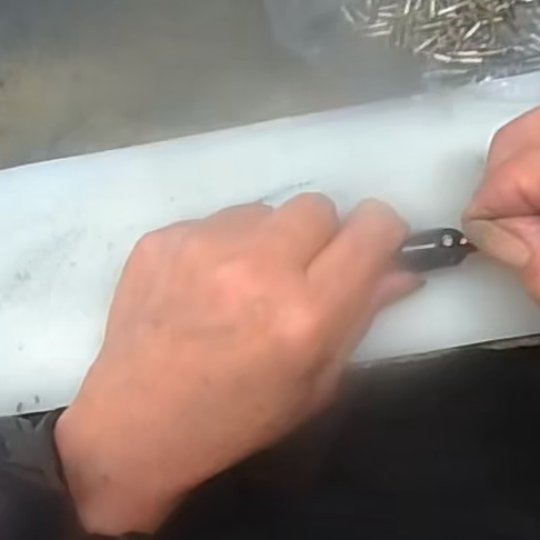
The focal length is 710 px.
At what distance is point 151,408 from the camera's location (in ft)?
0.715

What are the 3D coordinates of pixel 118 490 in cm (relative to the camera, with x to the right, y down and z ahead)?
(-4.7, 6.7, 21.2)

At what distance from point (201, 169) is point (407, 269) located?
81 millimetres

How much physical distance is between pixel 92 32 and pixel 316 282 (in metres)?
0.145

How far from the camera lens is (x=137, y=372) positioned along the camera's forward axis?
8.71 inches

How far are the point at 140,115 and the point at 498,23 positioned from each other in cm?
13.9

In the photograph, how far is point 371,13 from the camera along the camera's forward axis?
0.281 metres

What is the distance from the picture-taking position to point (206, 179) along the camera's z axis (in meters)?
0.265

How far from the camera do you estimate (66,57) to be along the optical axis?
0.902 ft

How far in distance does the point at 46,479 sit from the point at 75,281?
92 millimetres

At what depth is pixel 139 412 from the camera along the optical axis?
218 mm

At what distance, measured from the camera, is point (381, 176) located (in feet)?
0.884

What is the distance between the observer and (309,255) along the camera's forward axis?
0.718 feet

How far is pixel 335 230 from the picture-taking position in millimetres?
229

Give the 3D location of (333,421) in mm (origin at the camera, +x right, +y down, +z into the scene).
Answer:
(25, 66, 321)

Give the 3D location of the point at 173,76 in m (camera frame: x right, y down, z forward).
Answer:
(-0.040, -0.078, 0.280)

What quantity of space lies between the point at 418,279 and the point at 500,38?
10.3 cm

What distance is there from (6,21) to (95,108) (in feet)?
0.172
